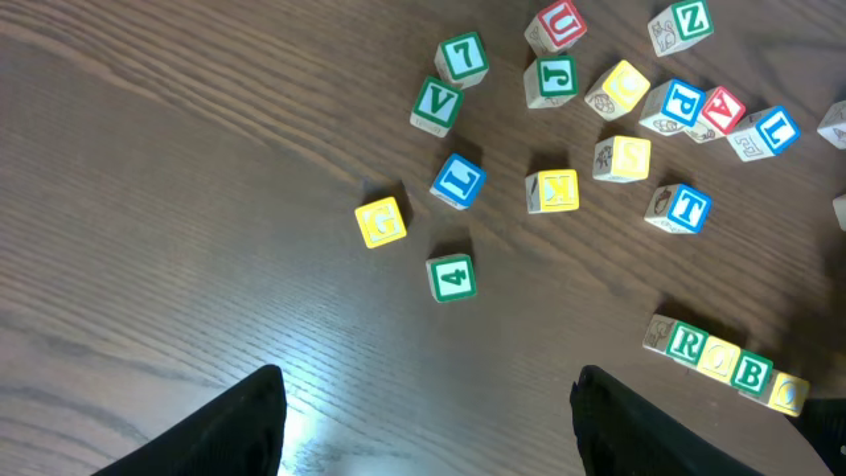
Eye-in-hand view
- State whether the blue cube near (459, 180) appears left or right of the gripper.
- Right
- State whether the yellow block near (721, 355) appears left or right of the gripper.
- Right
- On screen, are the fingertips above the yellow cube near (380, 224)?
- No
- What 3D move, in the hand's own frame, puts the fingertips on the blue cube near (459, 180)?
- 2.4 cm right, then 2.8 cm down, then 23.0 cm forward
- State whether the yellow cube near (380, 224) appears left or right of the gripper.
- Left
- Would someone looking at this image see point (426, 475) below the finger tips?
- Yes
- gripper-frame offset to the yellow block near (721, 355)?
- 23.3 cm right, then 15.8 cm down, then 19.1 cm forward
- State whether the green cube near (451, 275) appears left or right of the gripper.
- Right
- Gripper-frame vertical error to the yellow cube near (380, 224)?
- 5.4 cm down
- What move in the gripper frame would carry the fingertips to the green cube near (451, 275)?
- 1.9 cm right, then 9.0 cm down, then 20.0 cm forward
